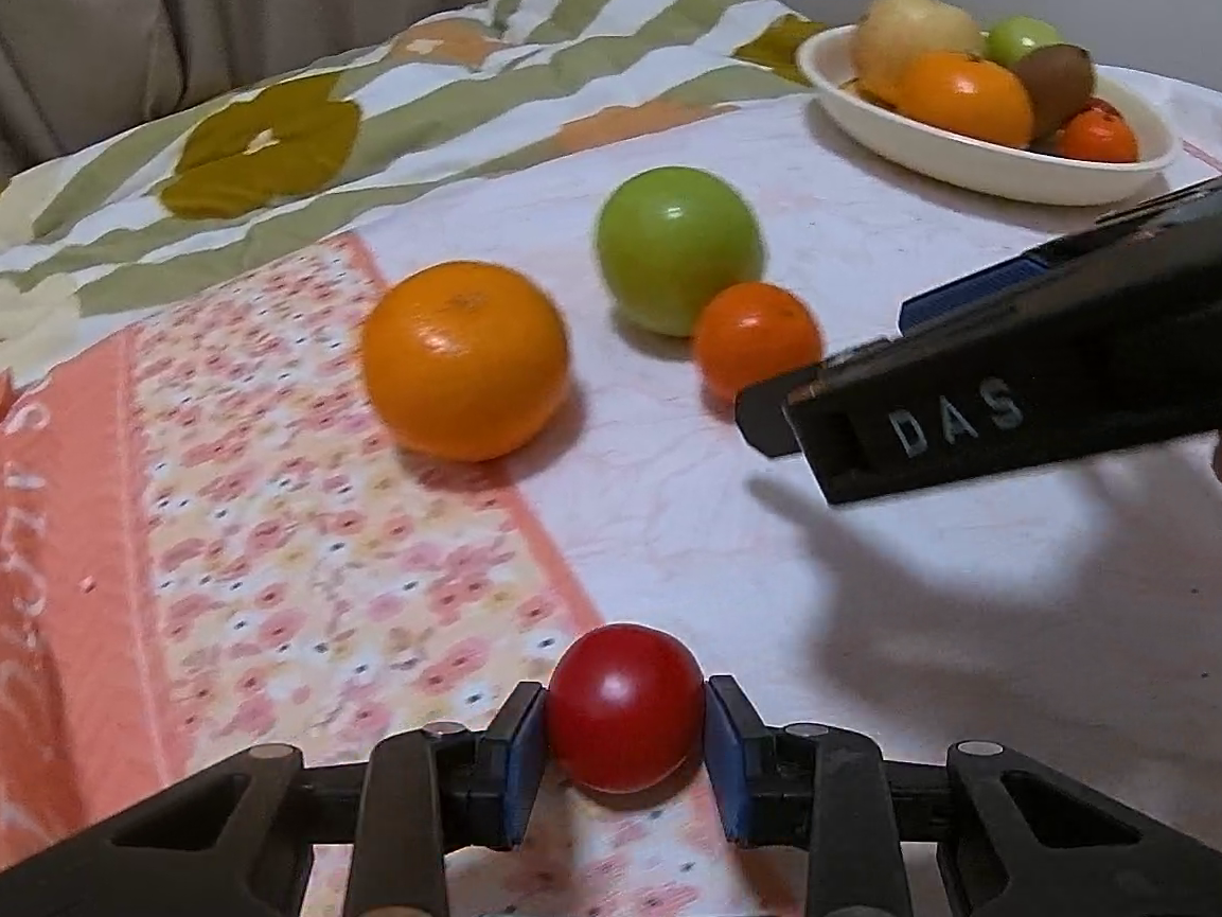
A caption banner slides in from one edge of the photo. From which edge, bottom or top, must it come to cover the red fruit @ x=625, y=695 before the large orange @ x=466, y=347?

bottom

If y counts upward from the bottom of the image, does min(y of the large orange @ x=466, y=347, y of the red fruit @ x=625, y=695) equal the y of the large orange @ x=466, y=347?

no

